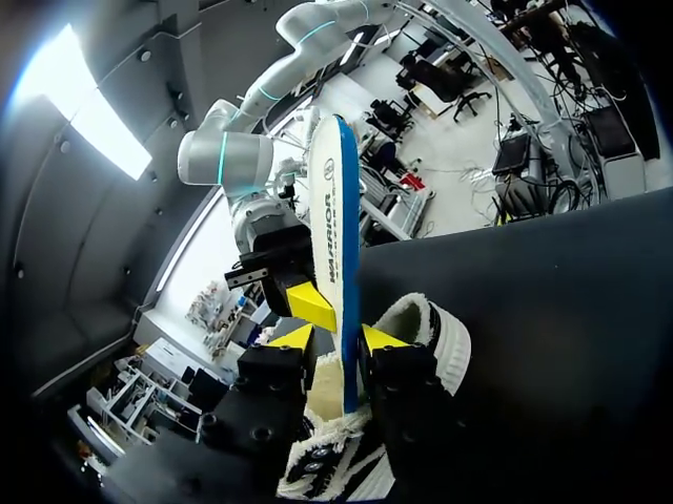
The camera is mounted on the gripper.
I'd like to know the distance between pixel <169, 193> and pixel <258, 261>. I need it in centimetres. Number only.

457.1

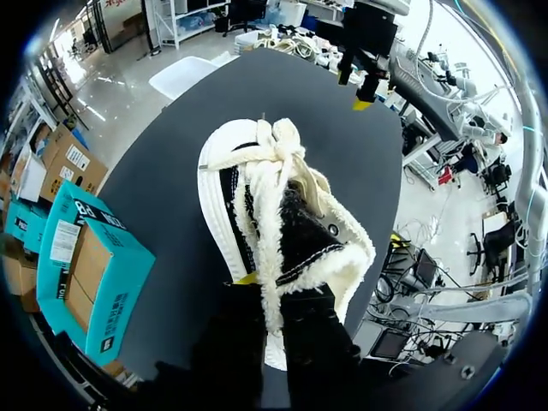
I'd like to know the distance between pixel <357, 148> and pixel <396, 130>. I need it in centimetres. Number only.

25.9

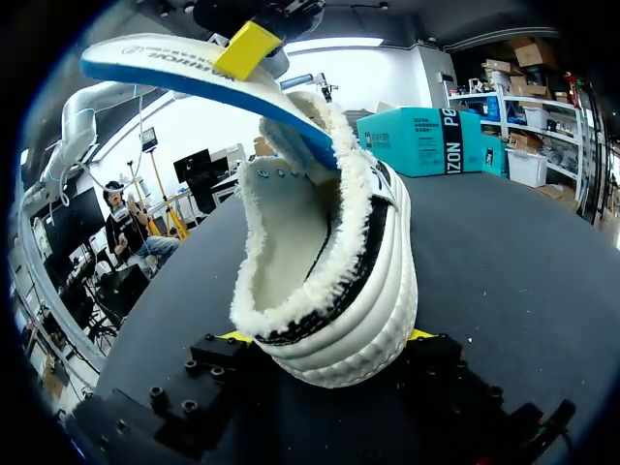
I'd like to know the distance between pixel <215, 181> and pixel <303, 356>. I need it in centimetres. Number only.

301.5

